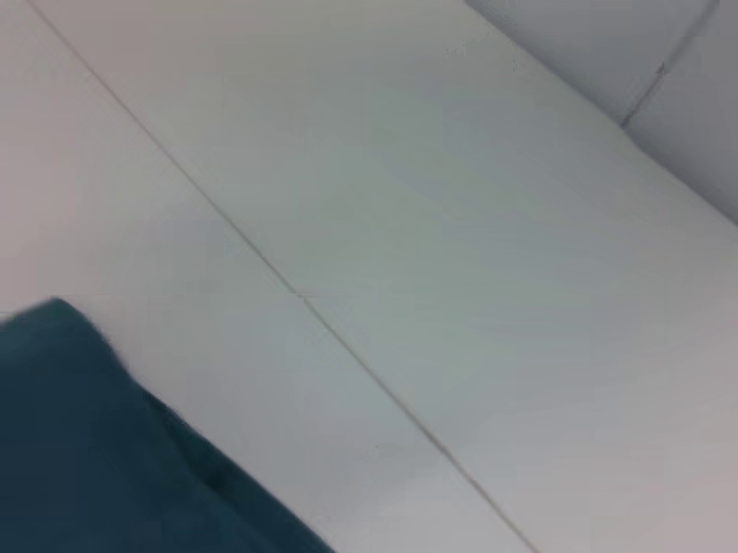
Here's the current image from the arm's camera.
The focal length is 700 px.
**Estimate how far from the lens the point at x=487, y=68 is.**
Approx. 78.1 centimeters.

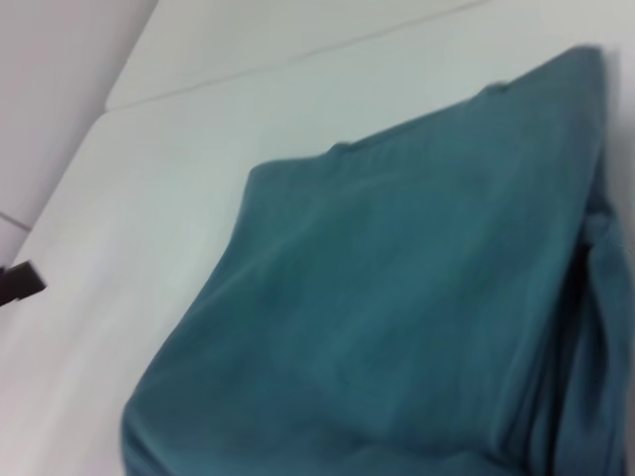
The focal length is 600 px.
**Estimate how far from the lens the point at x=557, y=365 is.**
Approx. 24.3 centimeters.

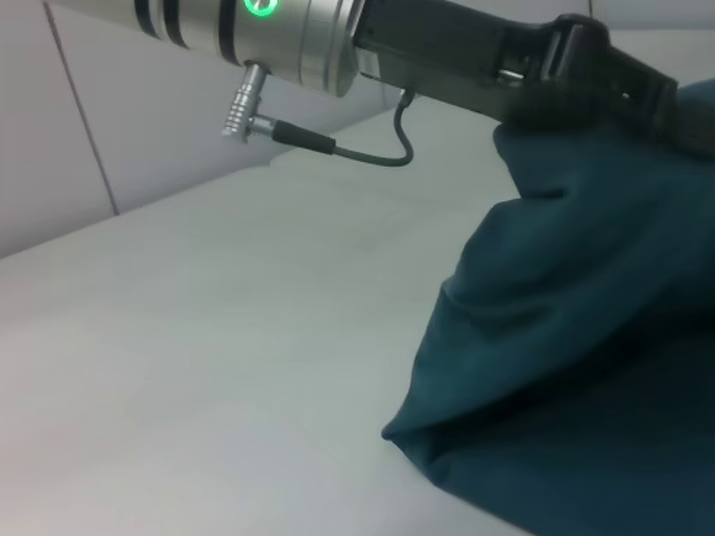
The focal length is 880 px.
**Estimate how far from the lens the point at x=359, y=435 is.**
Approx. 49.1 centimeters.

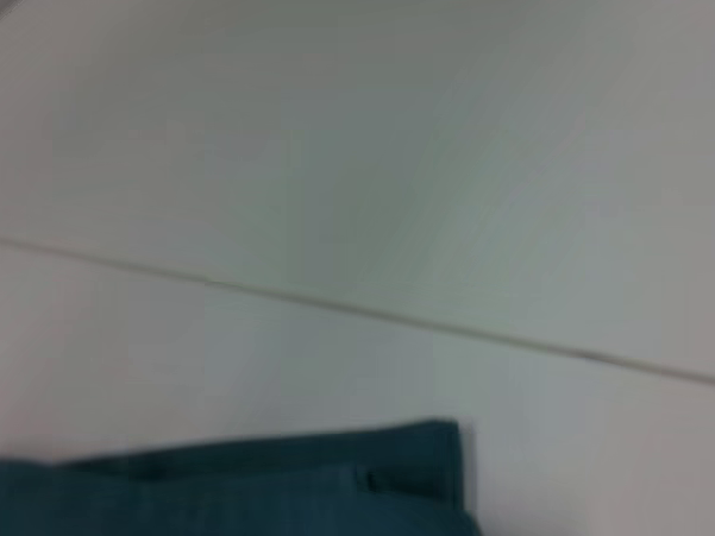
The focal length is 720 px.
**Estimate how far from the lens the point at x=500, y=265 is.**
Approx. 39.1 centimeters.

